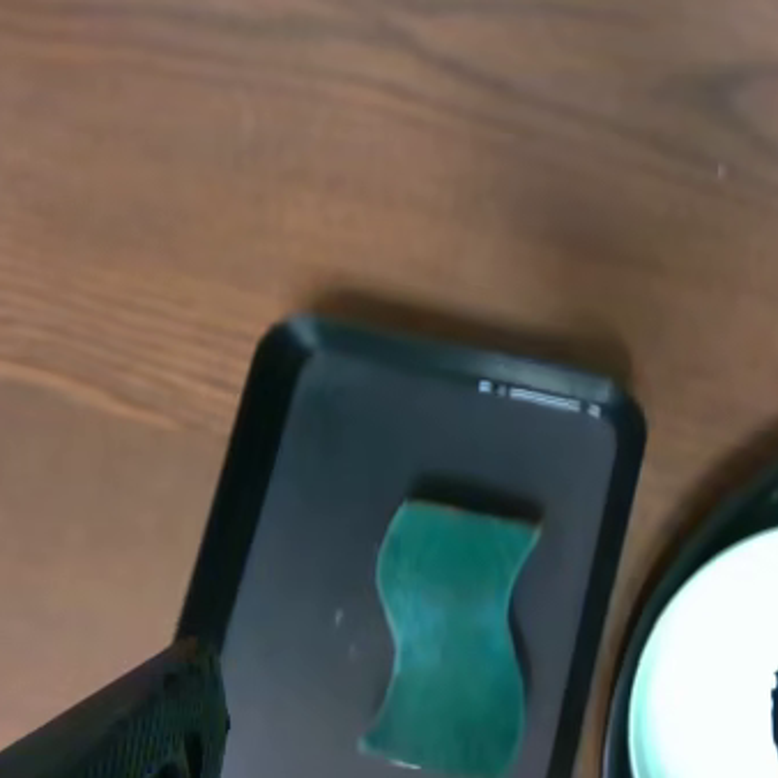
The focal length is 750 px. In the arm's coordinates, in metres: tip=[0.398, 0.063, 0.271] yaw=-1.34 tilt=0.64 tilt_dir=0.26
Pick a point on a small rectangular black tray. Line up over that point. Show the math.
Small rectangular black tray: at (385, 417)
Where the gripper would land: (508, 590)
Error right in the image ≈ -0.065 m
Error up in the image ≈ 0.085 m
Image right, in the arm's axes = (cos(yaw), sin(yaw)) = (cos(-1.34), sin(-1.34)) = (0.229, -0.973)
Image up, in the arm's axes = (-sin(yaw), cos(yaw)) = (0.973, 0.229)
Move = error right × image right + error up × image up = -0.065 × (0.229, -0.973) + 0.085 × (0.973, 0.229) = (0.068, 0.083) m
New position = tip + move = (0.398, 0.063) + (0.068, 0.083) = (0.466, 0.146) m
Length of the move = √(0.068² + 0.083²) = 0.107 m
Lined up to begin with (within 0.02 m)? 0.107 ≥ 0.02, so no
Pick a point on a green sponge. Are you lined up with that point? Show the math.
Green sponge: at (445, 728)
Where the gripper would land: (508, 590)
Error right in the image ≈ -0.029 m
Error up in the image ≈ -0.061 m
Image right, in the arm's axes = (cos(yaw), sin(yaw)) = (cos(-1.34), sin(-1.34)) = (0.229, -0.973)
Image up, in the arm's axes = (-sin(yaw), cos(yaw)) = (0.973, 0.229)
Move = error right × image right + error up × image up = -0.029 × (0.229, -0.973) + (-0.061) × (0.973, 0.229) = (-0.066, 0.014) m
New position = tip + move = (0.398, 0.063) + (-0.066, 0.014) = (0.332, 0.077) m
Length of the move = √((-0.066)² + 0.014²) = 0.067 m
Lined up (within 0.02 m)? 0.067 ≥ 0.02, so no
